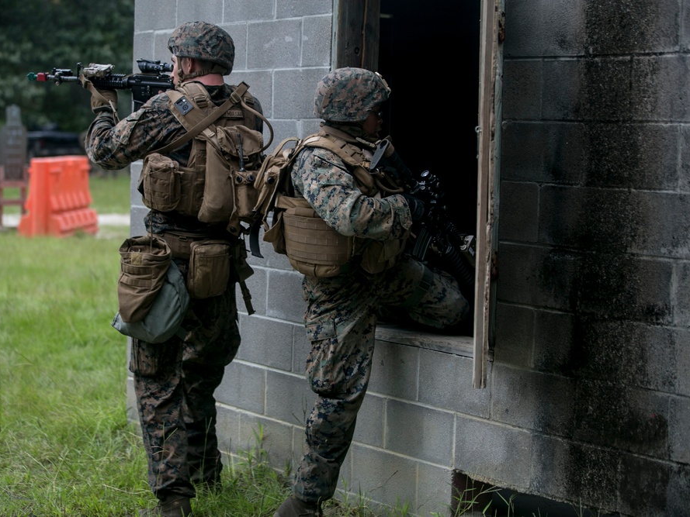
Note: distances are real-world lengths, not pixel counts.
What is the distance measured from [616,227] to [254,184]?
4.96 feet

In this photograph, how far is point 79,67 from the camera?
422 cm

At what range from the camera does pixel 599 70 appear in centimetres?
335

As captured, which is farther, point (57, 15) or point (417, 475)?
point (57, 15)

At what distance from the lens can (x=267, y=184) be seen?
3.69 m

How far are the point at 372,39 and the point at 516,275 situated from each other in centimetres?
142

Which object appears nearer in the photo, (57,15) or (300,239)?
(300,239)

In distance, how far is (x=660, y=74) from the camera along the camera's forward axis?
3.19 metres

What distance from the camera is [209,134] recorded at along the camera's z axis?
393 cm

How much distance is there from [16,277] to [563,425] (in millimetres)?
7752

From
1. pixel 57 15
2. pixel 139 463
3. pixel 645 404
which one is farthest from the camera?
pixel 57 15

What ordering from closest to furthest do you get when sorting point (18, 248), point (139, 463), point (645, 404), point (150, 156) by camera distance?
point (645, 404)
point (150, 156)
point (139, 463)
point (18, 248)

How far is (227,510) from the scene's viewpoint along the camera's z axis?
4.16 meters

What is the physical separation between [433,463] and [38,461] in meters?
2.28

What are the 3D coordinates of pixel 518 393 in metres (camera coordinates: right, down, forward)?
(0.73, 0.57, 3.67)

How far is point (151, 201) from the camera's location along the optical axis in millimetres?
3926

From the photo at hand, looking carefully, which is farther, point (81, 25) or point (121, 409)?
point (81, 25)

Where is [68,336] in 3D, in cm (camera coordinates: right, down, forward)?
(-233, 66, 730)

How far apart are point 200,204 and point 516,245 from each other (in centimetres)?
143

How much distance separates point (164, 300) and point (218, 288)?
0.28 m

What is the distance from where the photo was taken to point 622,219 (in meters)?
3.33

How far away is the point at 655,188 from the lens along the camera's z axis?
10.6ft

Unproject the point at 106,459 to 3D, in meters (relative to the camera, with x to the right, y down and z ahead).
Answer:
(-1.32, 1.11, 4.79)
